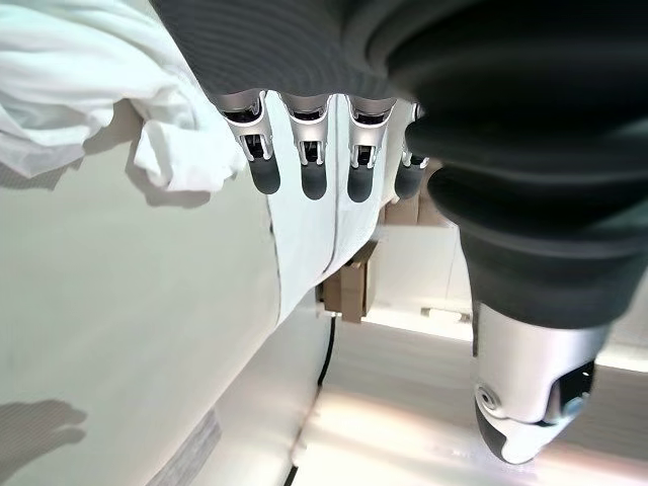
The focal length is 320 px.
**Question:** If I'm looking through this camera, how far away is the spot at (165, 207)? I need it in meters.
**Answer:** 0.364 m

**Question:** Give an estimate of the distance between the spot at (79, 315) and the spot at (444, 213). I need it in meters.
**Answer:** 0.357 m

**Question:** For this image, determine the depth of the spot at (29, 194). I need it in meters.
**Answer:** 0.247 m

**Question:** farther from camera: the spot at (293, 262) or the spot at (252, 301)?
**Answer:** the spot at (293, 262)

